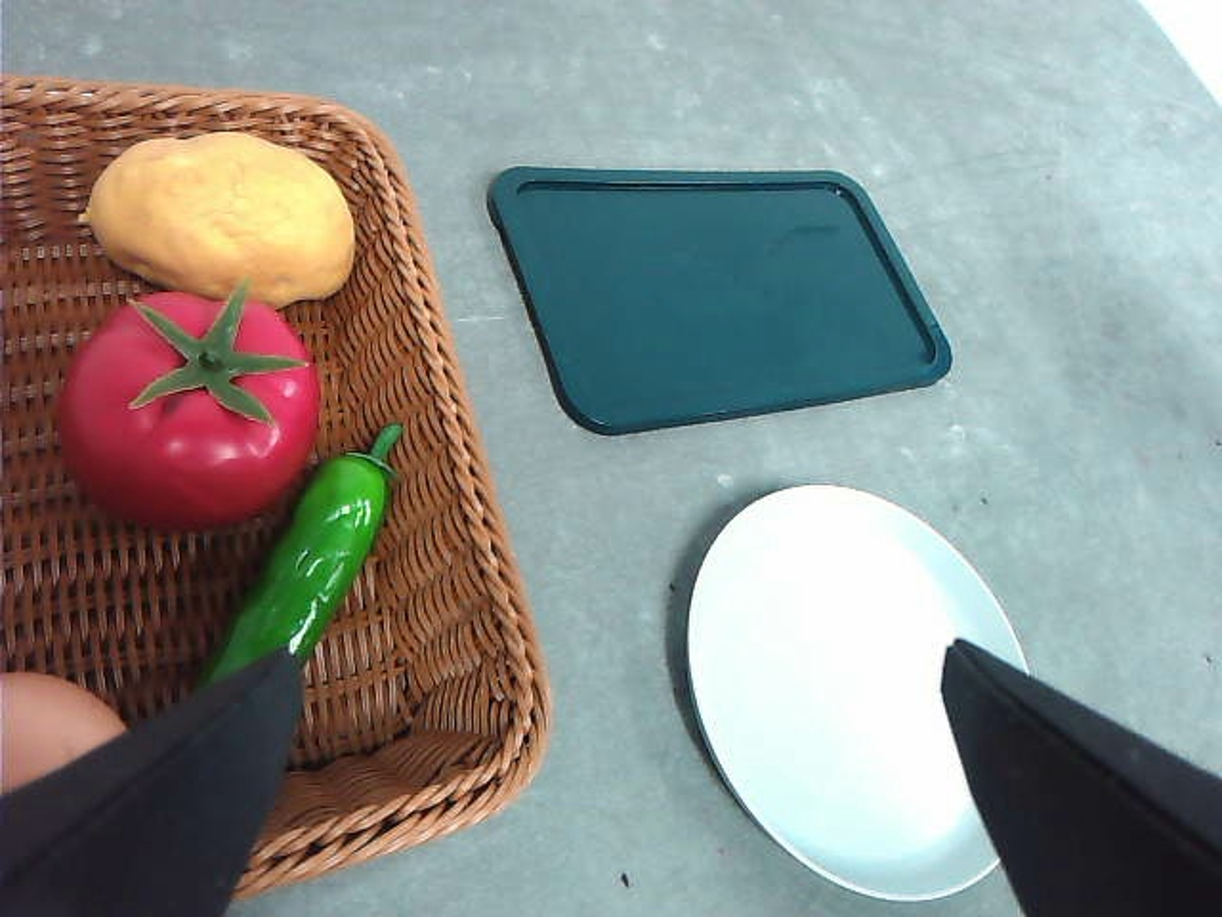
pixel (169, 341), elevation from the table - 7.7 cm
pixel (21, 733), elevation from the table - 4.8 cm
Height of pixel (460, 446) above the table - 6.4 cm
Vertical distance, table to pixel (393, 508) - 2.8 cm
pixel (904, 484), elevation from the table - 0.0 cm
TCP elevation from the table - 22.7 cm
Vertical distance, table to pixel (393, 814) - 6.3 cm
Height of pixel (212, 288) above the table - 4.1 cm
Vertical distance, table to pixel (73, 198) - 2.5 cm
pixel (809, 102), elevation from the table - 0.0 cm
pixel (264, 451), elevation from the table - 6.6 cm
